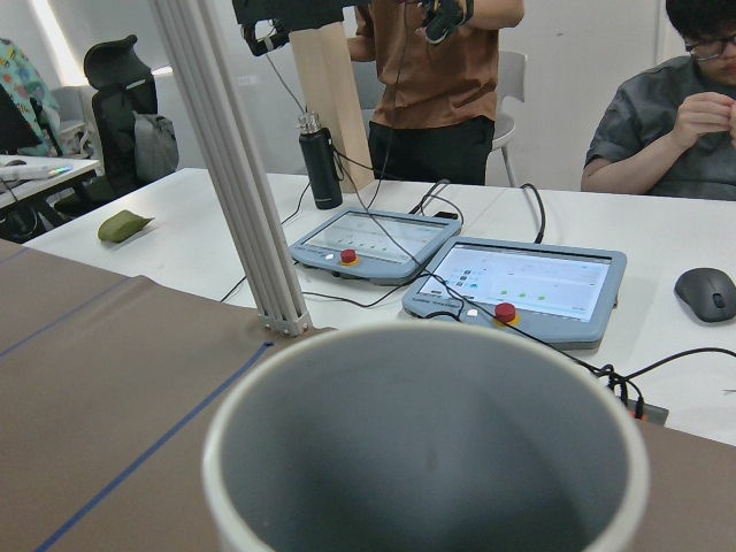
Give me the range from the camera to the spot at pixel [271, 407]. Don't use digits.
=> Twelve centimetres
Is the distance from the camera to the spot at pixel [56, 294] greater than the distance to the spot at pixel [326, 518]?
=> Yes
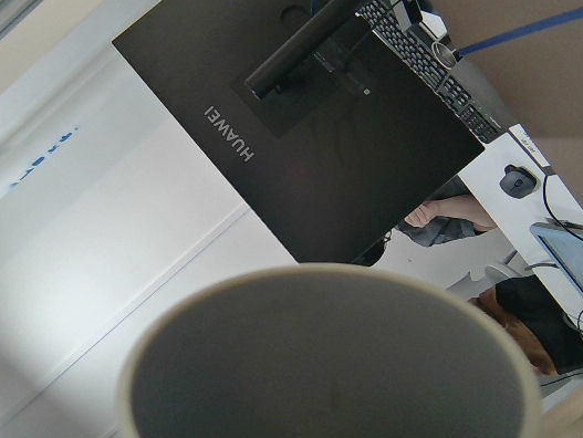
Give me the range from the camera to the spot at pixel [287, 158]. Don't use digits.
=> Seventy-six centimetres
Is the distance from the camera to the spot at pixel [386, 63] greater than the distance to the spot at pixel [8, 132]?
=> No
